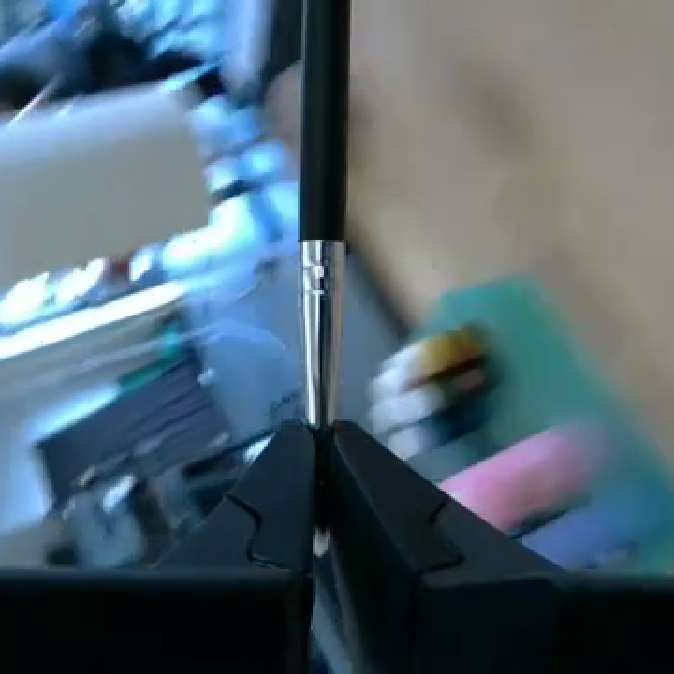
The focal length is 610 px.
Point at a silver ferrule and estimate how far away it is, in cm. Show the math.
Pixel: (321, 253)
Opposite edges: (322, 240), (322, 427)
Size in pixels = 427 - 240 = 187 px
Real size: about 3.1 cm
Depth = focal length * real size / size in pixels = 610 * 3.1 / 187 = 10.1 cm
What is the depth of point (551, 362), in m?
0.500
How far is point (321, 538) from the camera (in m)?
0.093
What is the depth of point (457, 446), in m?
0.614
